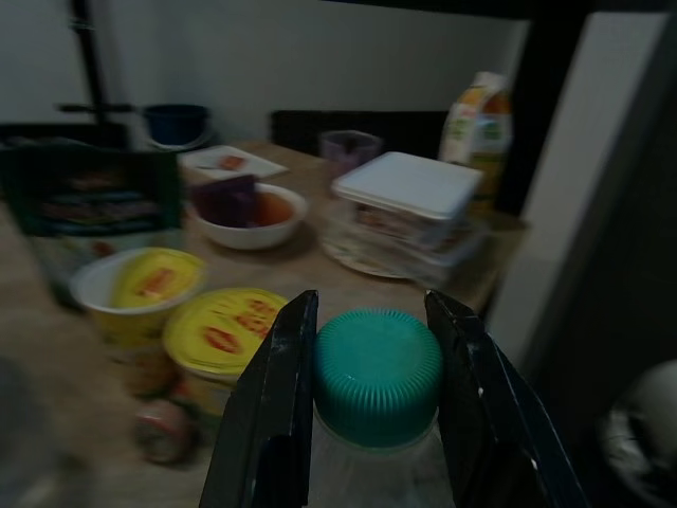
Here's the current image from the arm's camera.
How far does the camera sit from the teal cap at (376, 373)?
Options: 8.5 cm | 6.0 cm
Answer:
8.5 cm
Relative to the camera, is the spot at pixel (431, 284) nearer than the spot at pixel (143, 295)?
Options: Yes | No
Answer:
No
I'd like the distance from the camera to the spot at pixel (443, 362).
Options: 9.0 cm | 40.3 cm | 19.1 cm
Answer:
9.0 cm
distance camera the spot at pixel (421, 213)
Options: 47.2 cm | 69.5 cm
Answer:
47.2 cm
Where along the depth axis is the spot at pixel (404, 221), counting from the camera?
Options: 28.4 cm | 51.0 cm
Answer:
51.0 cm
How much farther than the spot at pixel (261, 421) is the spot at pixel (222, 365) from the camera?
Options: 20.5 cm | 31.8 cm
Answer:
20.5 cm
